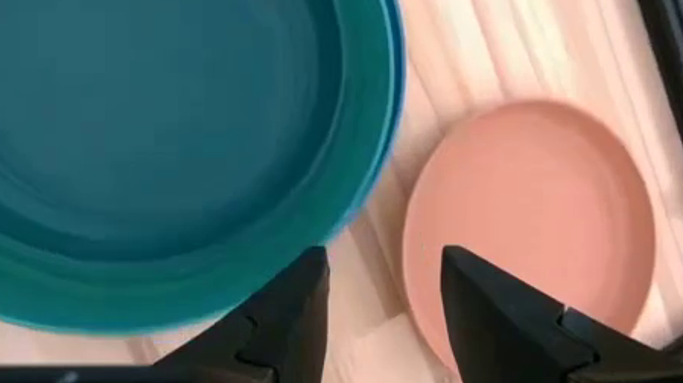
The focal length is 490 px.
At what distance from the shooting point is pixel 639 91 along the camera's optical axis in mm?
355

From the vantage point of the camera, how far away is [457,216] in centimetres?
30.6

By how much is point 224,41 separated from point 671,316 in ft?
1.202

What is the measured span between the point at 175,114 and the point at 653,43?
0.341 m

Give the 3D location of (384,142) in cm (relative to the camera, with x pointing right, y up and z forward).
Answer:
(2.1, 2.5, 24.4)

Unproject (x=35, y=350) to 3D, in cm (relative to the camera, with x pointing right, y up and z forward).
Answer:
(-15.0, -7.8, 24.3)

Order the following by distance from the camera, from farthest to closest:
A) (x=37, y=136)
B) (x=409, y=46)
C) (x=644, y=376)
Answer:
(x=409, y=46) → (x=37, y=136) → (x=644, y=376)

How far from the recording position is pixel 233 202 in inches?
9.24

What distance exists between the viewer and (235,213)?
0.767 feet

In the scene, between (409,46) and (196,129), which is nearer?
(196,129)

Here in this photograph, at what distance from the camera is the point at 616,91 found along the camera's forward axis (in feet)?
1.144

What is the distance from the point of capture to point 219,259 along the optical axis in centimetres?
22.5

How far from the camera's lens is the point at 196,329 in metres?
0.252

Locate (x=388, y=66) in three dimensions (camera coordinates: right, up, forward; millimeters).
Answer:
(24, 63, 245)

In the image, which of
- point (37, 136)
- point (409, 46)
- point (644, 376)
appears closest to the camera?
point (644, 376)

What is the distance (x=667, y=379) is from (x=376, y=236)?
0.822 feet

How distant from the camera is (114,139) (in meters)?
0.228

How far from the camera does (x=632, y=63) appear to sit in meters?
0.353

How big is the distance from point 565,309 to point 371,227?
0.219 m

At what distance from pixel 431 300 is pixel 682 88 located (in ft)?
0.820

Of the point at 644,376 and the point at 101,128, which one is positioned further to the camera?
the point at 101,128

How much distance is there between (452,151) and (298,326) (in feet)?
0.821
